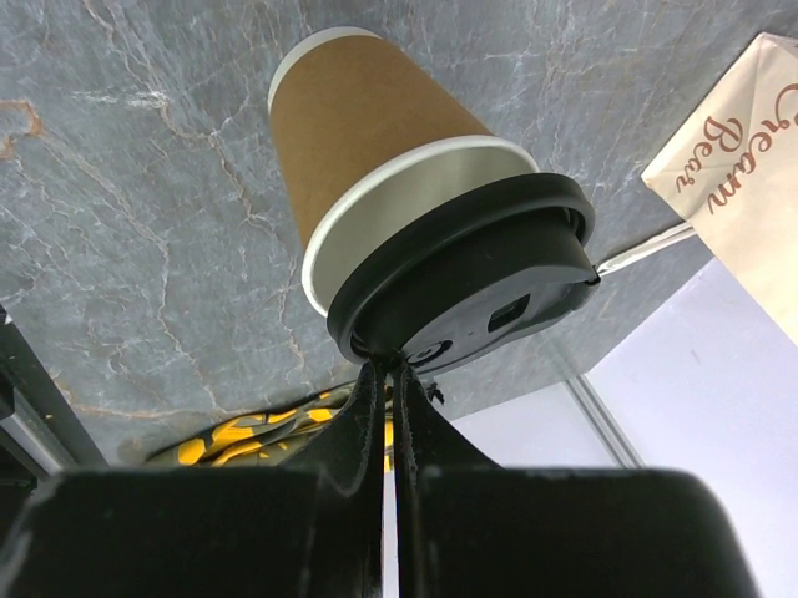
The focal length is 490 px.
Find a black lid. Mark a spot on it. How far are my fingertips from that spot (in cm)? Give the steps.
Where the fingertips would meet: at (390, 368), depth ~ 14.9 cm
Black lid: at (491, 267), depth ~ 12.1 cm
Ahead = object depth - fingertip depth = 12.1 - 14.9 = -2.8 cm
Right of the fingertips ~ 2.5 cm
Down from the fingertips ~ -2.9 cm
Distance = sqrt(ahead**2 + right**2 + down**2) = sqrt((-2.8)**2 + 2.5**2 + (-2.9)**2) = 4.7 cm
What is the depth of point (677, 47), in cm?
27.6
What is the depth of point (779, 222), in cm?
29.8
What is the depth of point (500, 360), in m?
0.60
